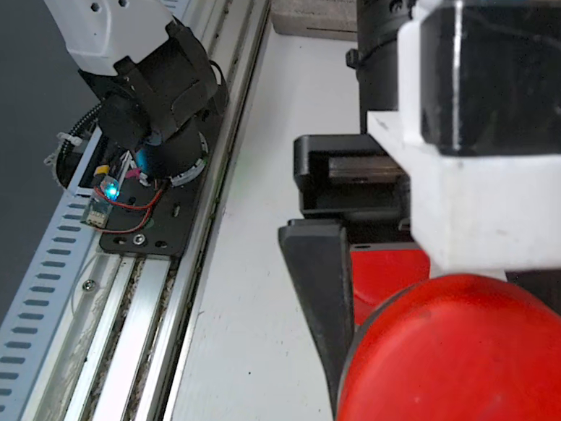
[request] Which is further into the scene, the point at <460, 8> or the point at <264, 234>?
a. the point at <460, 8>
b. the point at <264, 234>
[reply] b.
[request] How far are the point at <323, 207> and the point at <179, 286> from each other?
a. 20.5 cm
b. 32.0 cm
[reply] b.
[request] What depth would a depth sensor at the camera report for the point at <278, 58>?
a. 127.6 cm
b. 61.1 cm
c. 29.3 cm
[reply] b.
[request] Who is nearer to the camera, the point at <510, 230> or the point at <323, 207>?
a. the point at <510, 230>
b. the point at <323, 207>
[reply] a.
[request] Please tell me the depth of the point at <179, 286> as seen from the camera.
a. 86.2 cm
b. 47.5 cm
c. 26.2 cm
[reply] b.
[request] Find the depth of the point at <130, 290>.
a. 104.8 cm
b. 48.2 cm
c. 22.2 cm
d. 227.8 cm
[reply] b.
